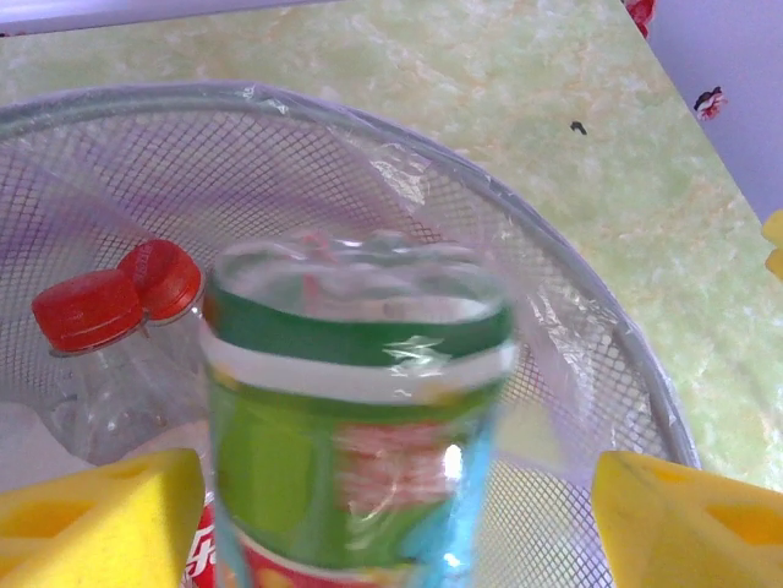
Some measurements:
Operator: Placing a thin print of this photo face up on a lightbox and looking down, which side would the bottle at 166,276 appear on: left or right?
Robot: Left
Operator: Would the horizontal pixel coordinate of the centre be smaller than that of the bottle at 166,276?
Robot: No
